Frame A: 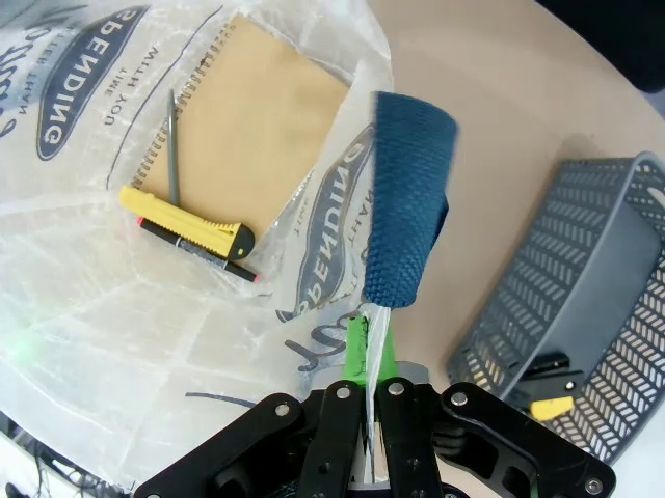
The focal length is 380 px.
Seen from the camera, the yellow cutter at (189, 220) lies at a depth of 32.0 cm.
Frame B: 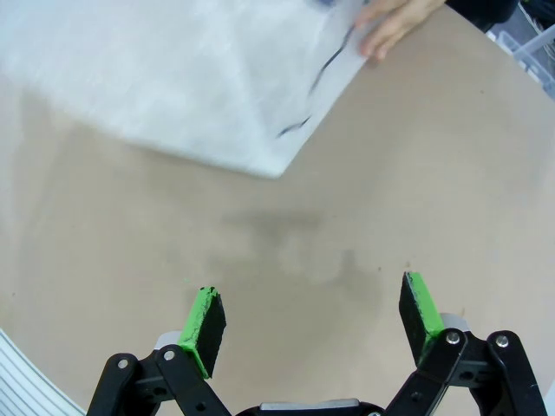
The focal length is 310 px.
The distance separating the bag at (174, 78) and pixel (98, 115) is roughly 7.8 cm.
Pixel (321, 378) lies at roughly 23.9 cm from the camera.
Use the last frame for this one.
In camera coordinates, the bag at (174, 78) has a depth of 25.2 cm.
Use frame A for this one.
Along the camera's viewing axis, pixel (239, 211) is 35.8 cm out.
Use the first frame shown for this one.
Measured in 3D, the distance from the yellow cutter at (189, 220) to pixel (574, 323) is 43.9 cm.
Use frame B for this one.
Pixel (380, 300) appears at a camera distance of 24.9 cm.
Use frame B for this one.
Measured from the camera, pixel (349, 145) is 25.9 cm away.
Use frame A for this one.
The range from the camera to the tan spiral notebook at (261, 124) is 33.8 cm.
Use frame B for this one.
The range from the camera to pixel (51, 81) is 24.3 cm.
